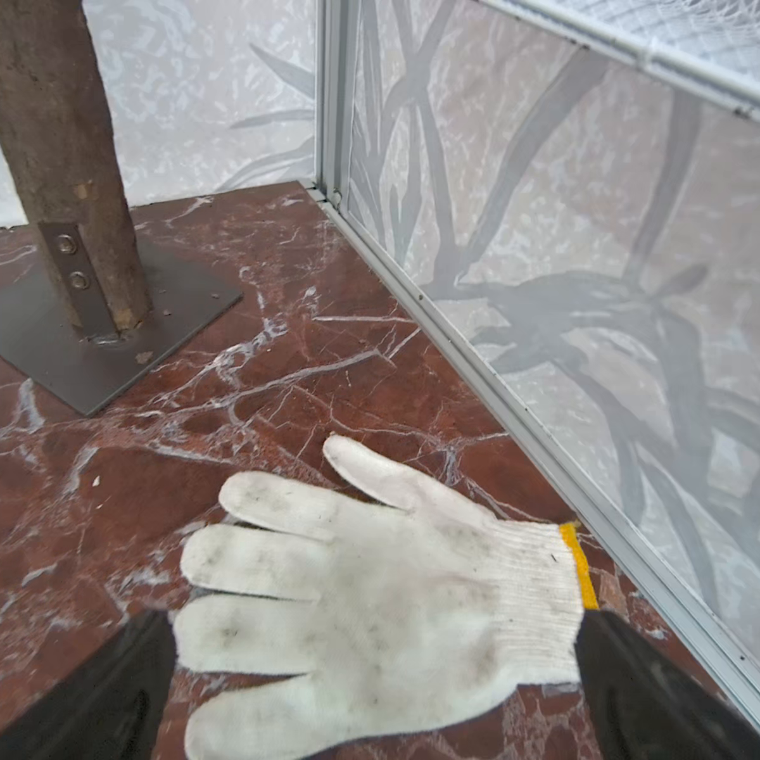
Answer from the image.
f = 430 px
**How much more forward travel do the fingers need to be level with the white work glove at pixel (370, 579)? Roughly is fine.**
9 cm

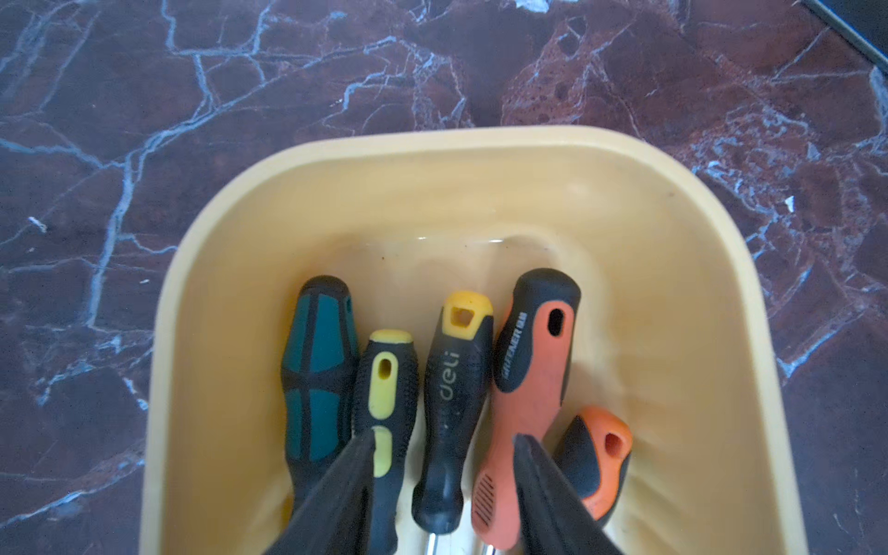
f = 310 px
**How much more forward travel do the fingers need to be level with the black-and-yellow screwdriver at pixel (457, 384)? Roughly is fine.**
3 cm

